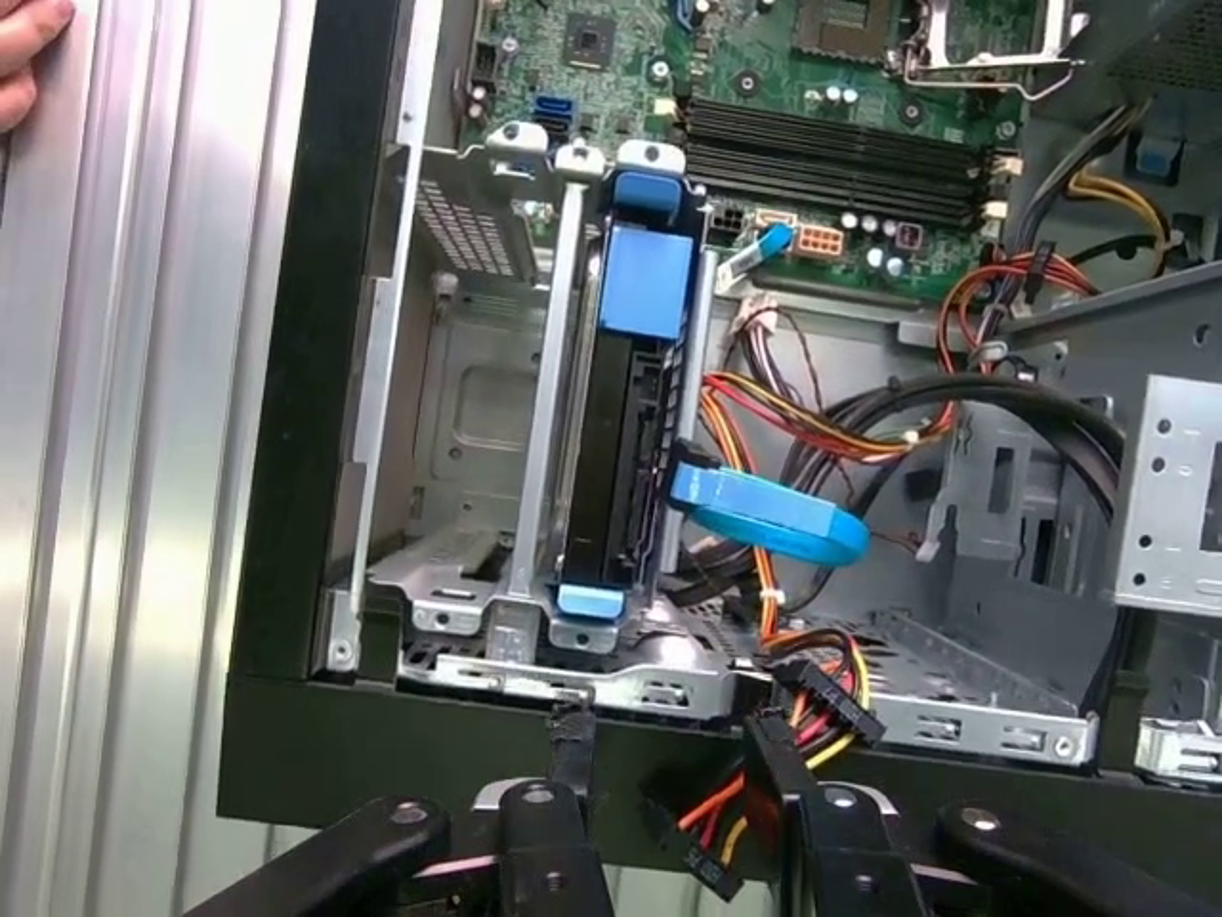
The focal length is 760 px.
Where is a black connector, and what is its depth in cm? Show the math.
Position in the image: (799, 673)
Edges: (782, 663), (883, 732)
Apparent size = √((883 - 782)² + (732 - 663)²) = 122 px
True size ≈ 2.7 cm
Depth = focal length × true size / apparent size = 760 × 2.7 / 122 = 16.8 cm
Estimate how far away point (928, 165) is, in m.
0.339
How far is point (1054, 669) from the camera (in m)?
0.269
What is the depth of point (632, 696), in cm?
18.6
